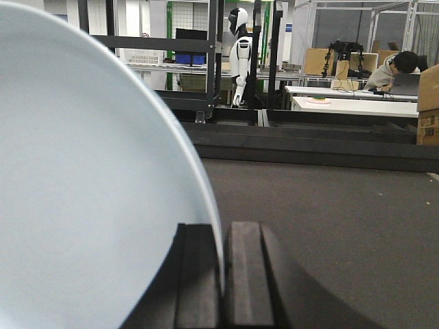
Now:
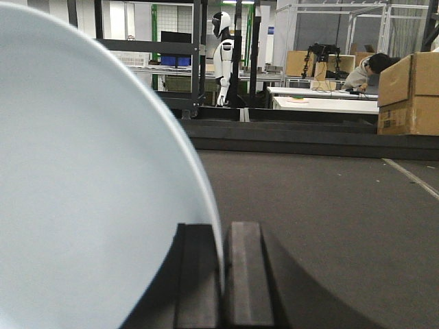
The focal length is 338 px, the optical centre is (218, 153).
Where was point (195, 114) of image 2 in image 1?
[209, 116]
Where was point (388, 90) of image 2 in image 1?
[432, 92]
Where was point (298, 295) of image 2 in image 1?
on the gripper
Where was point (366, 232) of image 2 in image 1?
[425, 276]
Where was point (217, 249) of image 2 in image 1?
on the gripper
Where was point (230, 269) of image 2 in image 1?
on the gripper
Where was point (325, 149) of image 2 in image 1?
[358, 160]
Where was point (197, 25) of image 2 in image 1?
[213, 21]
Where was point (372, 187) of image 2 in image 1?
[421, 210]
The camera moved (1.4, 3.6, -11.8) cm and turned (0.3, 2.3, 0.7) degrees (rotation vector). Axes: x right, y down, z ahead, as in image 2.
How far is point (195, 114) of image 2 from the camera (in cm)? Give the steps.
Match in image 1: (209, 116)
Lens distortion: small
Corrected for the turn = (209, 116) rotated by (-0.3, -2.3, -0.7) degrees = (195, 118)
Parallax in y = 118 − 114 = 4 px, too small to triangulate
Estimated depth ≈ 196.1 cm
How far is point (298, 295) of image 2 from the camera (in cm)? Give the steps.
Match in image 1: it moves with the camera, so can't triangulate
Estimated depth ≈ 7.1 cm
